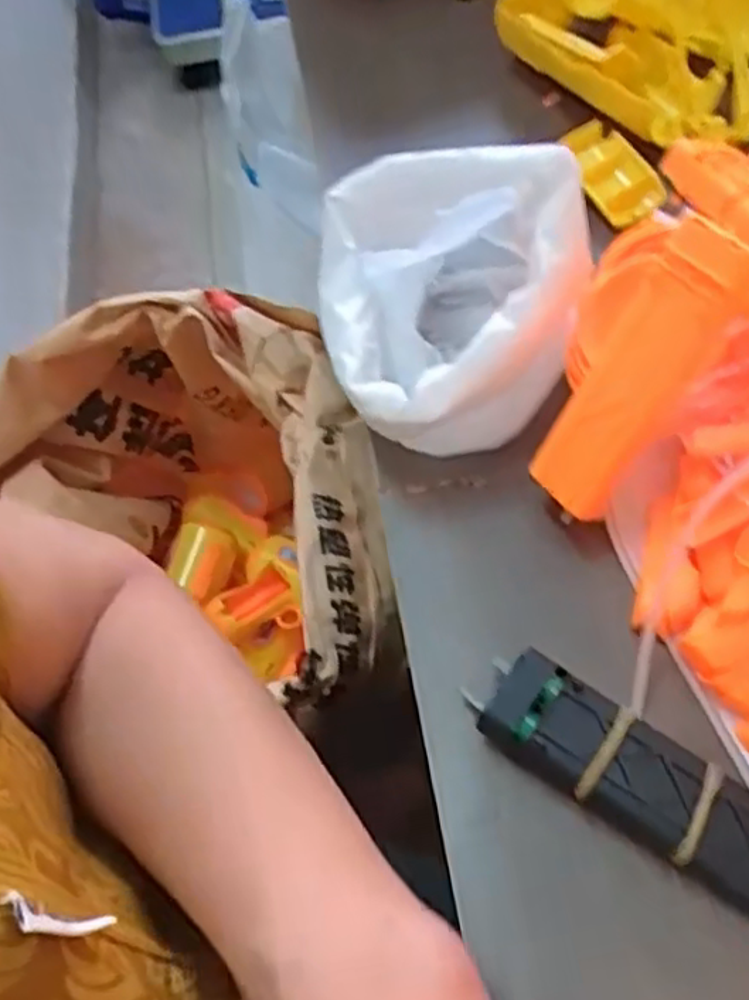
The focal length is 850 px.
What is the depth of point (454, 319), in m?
0.309
